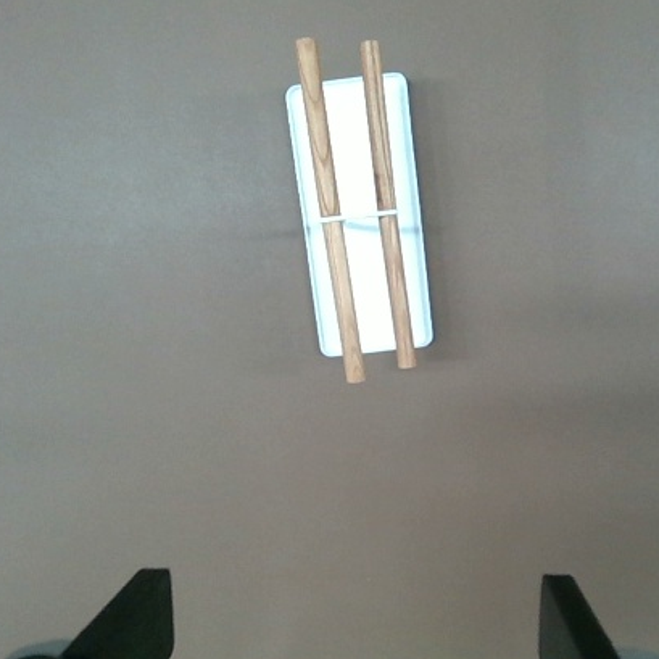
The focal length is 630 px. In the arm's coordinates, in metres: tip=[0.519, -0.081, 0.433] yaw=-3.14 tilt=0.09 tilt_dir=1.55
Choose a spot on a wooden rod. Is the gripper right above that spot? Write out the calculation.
Wooden rod: pixel (306, 49)
Where the gripper would land: (386, 359)
Error right in the image ≈ -0.047 m
Error up in the image ≈ 0.234 m
Image right, in the arm's axes = (cos(yaw), sin(yaw)) = (cos(-3.14), sin(-3.14)) = (-1.000, -0.002)
Image up, in the arm's axes = (-sin(yaw), cos(yaw)) = (0.002, -1.000)
Move = error right · image right + error up · image up = -0.047 · (-1.000, -0.002) + 0.234 · (0.002, -1.000) = (0.047, -0.234) m
Goal = tip + move = (0.519, -0.081) + (0.047, -0.234) = (0.566, -0.315) m
Distance to move = √(0.047² + (-0.234)²) = 0.239 m
Lined up (within 0.02 m)? 0.239 ≥ 0.02, so no
